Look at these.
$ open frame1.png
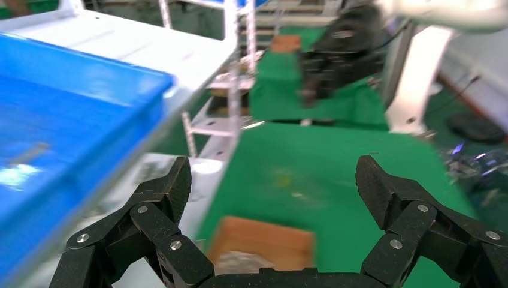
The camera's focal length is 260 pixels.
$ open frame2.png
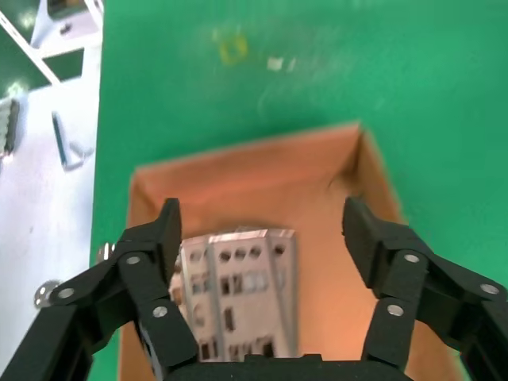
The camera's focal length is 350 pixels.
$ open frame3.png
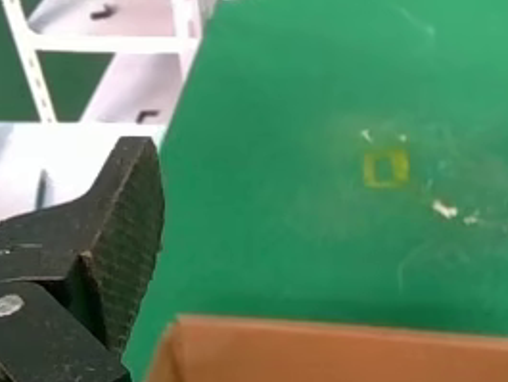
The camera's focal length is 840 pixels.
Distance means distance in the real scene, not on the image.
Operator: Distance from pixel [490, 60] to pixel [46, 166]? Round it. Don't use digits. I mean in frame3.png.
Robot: Forty centimetres
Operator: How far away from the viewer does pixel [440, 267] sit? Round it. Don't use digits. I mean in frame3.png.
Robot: Fifty centimetres
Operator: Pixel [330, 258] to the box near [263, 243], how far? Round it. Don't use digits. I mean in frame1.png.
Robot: Thirteen centimetres
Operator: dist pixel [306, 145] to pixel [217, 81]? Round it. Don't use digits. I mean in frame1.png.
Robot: Ninety-two centimetres
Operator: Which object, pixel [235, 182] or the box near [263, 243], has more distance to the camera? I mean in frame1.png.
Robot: Pixel [235, 182]
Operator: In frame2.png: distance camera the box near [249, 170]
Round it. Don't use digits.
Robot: Twenty-eight centimetres
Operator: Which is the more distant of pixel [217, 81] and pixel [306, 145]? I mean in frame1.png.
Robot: Pixel [217, 81]
